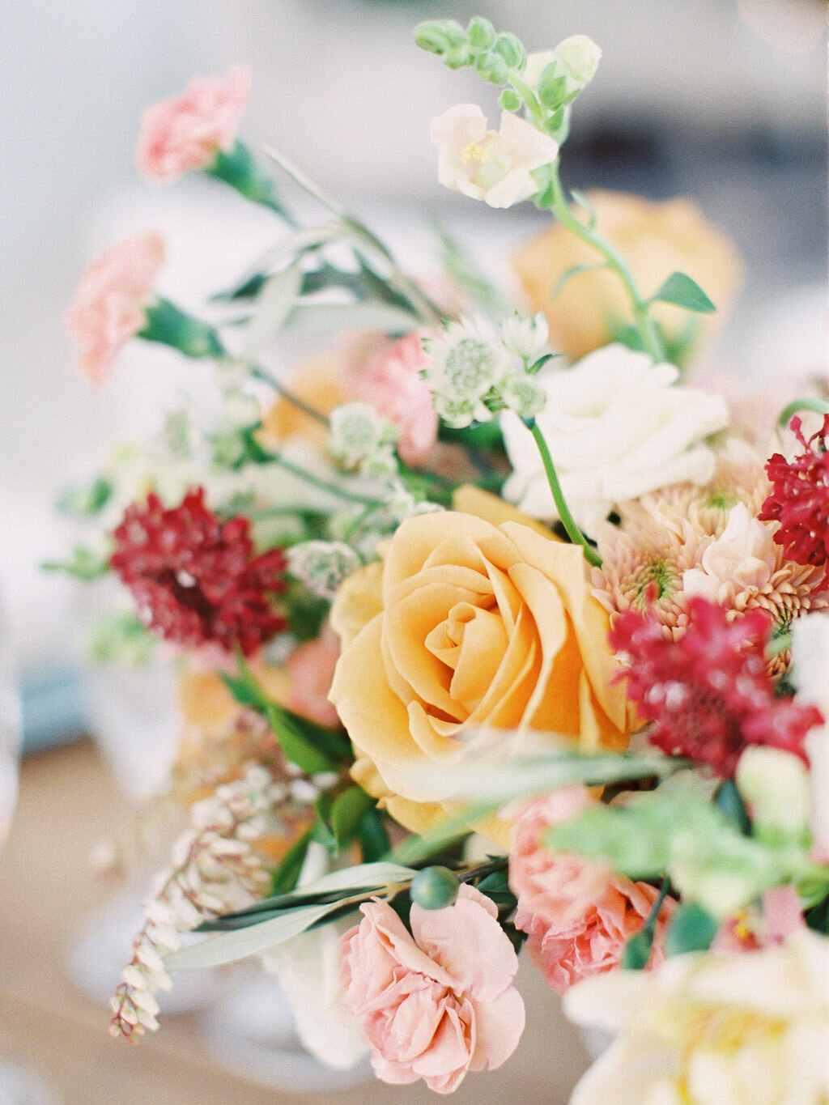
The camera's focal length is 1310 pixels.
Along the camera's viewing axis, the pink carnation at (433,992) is 12.3 inches out.
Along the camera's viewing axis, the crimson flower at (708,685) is 10.4 inches out.
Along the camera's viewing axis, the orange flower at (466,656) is 12.3 inches out.
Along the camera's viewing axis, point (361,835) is 15.2 inches out.
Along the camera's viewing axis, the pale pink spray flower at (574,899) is 11.4 inches out.
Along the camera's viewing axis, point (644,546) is 13.0 inches out.
